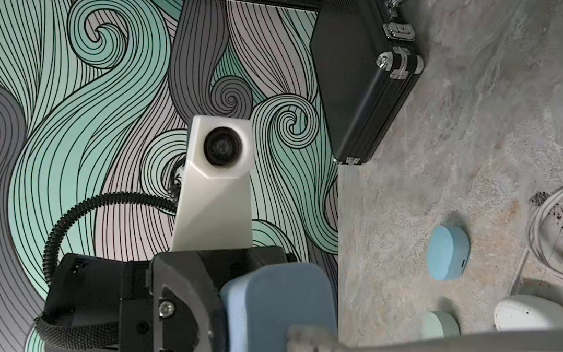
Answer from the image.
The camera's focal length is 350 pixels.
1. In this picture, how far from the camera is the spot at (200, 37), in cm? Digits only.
75.3
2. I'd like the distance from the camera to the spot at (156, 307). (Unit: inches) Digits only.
6.5
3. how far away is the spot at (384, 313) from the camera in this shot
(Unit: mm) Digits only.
526
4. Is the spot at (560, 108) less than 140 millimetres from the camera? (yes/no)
No.
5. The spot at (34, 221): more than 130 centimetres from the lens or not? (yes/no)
No.
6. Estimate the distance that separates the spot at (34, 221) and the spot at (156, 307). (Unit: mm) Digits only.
644
